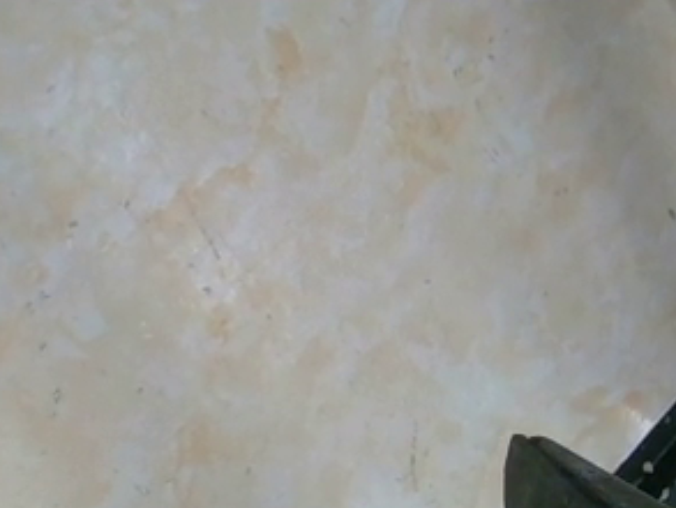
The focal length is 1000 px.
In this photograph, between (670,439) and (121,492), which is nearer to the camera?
(121,492)

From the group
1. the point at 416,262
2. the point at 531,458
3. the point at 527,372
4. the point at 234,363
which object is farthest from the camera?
the point at 527,372

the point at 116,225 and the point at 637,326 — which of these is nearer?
the point at 116,225

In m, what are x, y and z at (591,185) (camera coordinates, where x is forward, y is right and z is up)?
(0.508, 0.122, 0.032)

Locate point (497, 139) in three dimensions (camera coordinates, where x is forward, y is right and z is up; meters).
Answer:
(0.475, 0.071, 0.051)

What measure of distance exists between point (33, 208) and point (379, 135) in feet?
0.51

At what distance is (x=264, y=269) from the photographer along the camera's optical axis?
410 millimetres

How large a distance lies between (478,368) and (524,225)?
7.1 cm

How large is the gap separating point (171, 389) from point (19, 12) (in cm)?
15.2

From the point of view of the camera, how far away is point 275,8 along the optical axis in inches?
16.08

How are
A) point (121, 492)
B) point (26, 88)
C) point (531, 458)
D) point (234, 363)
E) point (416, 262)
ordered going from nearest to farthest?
point (531, 458) < point (26, 88) < point (121, 492) < point (234, 363) < point (416, 262)

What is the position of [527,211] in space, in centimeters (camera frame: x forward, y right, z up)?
(48.6, 8.7, 1.9)

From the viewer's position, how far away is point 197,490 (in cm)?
39.7

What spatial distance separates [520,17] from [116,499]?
28.2 cm

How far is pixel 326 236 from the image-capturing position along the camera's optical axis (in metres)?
0.43

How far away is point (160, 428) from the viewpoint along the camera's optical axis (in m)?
0.39

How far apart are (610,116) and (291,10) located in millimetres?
184

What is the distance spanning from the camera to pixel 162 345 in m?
0.39

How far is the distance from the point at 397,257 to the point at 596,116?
0.440 ft

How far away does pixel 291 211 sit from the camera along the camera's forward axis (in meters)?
0.42

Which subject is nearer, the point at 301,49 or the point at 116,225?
the point at 116,225

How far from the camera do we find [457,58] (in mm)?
460

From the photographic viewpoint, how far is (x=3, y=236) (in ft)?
1.15
